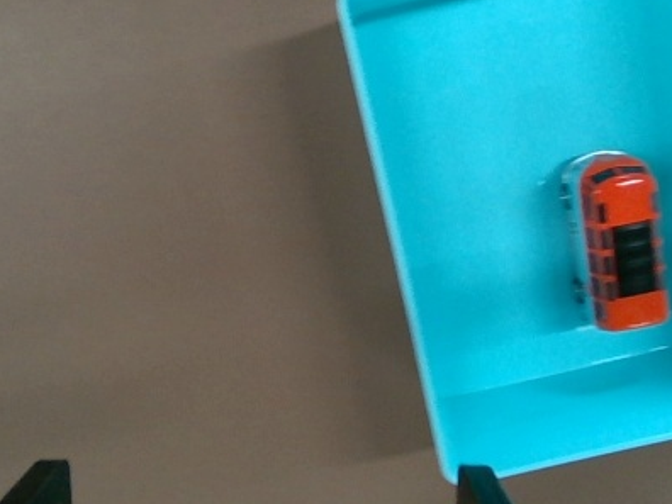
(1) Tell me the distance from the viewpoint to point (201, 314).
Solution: The camera depth at point (201, 314) is 49.9 cm.
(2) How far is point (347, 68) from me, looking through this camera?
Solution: The picture puts point (347, 68) at a depth of 46.0 cm.
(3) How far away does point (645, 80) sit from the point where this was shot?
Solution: Along the camera's viewing axis, point (645, 80) is 46.7 cm out.
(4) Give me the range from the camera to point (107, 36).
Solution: Measured from the camera, point (107, 36) is 44.9 cm away.
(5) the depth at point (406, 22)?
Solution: As far as I can tell, point (406, 22) is 45.4 cm from the camera.
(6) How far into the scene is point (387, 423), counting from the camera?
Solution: Relative to the camera, point (387, 423) sits at a depth of 52.4 cm.
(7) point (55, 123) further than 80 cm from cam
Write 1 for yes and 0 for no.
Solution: 0
